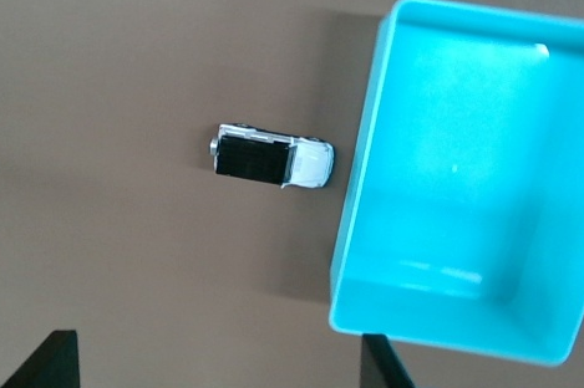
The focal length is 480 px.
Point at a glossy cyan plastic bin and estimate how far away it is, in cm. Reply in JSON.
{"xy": [503, 136], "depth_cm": 52.3}
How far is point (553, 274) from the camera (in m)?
0.484
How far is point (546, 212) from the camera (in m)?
0.511
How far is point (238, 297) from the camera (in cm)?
58.9
